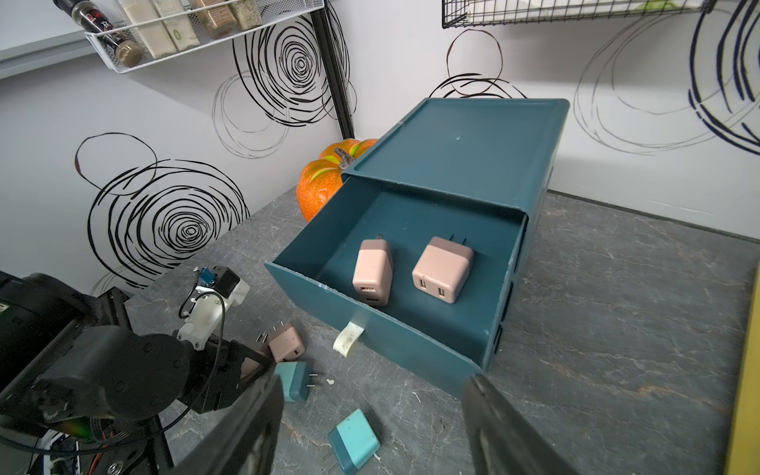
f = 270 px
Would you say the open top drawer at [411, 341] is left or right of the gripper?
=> Should be right.
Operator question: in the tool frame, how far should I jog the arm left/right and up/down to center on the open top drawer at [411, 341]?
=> Move 2.4 centimetres right and 4.2 centimetres down.
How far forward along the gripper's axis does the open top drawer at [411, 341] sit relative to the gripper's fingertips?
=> That'd be 6.0 centimetres.
